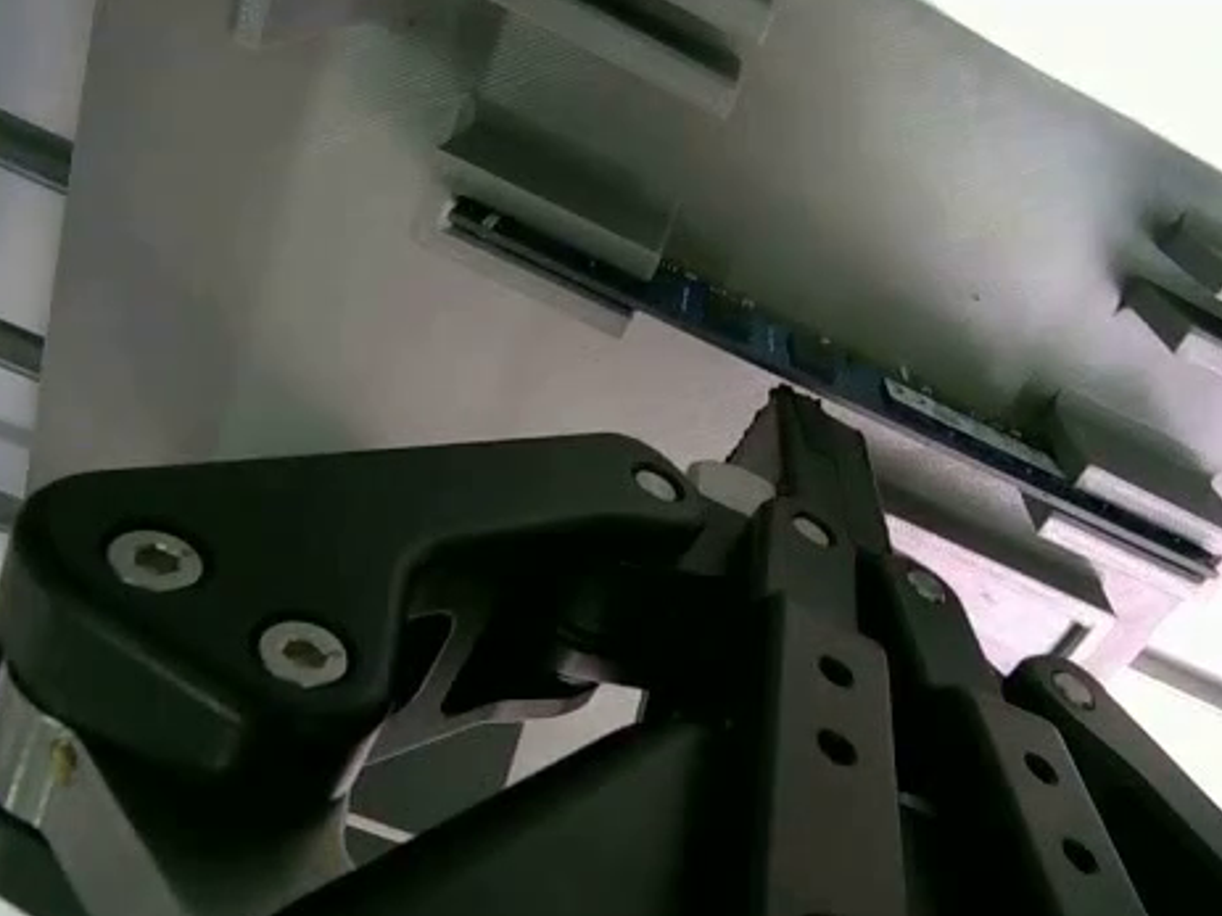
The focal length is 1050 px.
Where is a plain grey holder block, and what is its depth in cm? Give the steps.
Pixel: (500, 164)
Edge pixels: (449, 140), (663, 243)
Span in pixels = sqrt((663 - 449)^2 + (243 - 140)^2) = 237 px
Actual span ≈ 3.4 cm
Depth = focal length * actual span / span in pixels = 1050 * 3.4 / 237 = 15.1 cm
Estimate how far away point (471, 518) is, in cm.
9.9
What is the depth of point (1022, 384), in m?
0.185
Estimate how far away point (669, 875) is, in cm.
7.6
